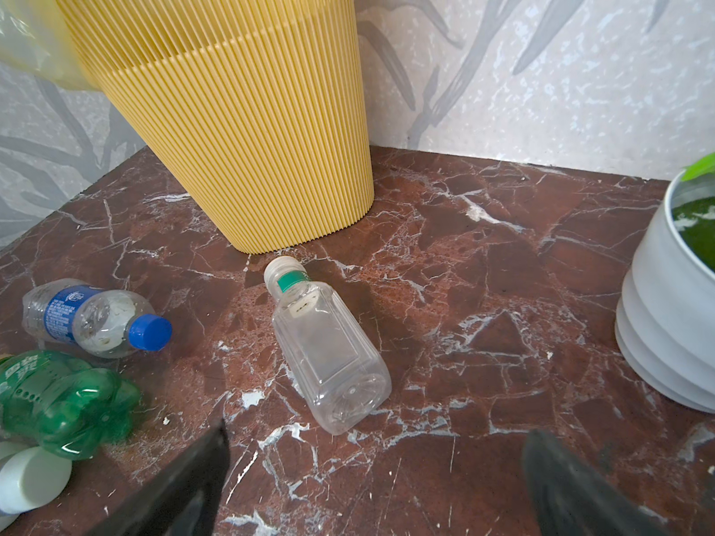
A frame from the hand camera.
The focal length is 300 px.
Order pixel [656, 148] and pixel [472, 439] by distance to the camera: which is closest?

pixel [472, 439]

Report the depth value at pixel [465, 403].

23 cm

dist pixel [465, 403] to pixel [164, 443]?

25 cm

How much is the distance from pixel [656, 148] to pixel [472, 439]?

36 cm

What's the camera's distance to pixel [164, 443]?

26 cm

